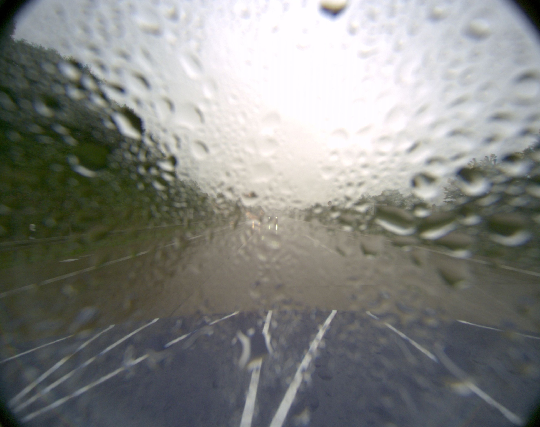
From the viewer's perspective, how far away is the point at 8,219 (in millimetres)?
10628

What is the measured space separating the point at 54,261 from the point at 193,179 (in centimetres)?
6058

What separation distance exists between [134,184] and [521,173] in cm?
5523

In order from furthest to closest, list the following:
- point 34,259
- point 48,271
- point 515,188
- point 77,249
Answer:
point 515,188
point 77,249
point 34,259
point 48,271

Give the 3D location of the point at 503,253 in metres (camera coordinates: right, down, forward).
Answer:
(7.62, 1.23, 6.22)

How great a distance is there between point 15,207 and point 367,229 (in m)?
23.2

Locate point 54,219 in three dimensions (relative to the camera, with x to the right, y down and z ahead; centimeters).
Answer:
(-1444, 29, 1261)

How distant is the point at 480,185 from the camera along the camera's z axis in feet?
87.4

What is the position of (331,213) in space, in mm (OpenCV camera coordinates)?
(8042, -277, 25279)

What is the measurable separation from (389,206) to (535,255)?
32.8 metres

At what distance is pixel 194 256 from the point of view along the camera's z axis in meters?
7.60

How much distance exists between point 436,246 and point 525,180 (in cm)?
2897

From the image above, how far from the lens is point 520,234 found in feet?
19.6

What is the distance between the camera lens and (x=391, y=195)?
186 feet

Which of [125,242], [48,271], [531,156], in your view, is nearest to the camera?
[48,271]

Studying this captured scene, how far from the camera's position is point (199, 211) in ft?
122

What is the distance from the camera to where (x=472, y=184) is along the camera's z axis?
27606mm

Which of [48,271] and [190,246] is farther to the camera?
[190,246]

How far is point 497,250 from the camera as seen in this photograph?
621 centimetres

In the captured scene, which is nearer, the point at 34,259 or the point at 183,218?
the point at 34,259

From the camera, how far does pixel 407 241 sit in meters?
9.87

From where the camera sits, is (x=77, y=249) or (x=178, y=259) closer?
(x=178, y=259)

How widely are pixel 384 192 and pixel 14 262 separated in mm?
70265
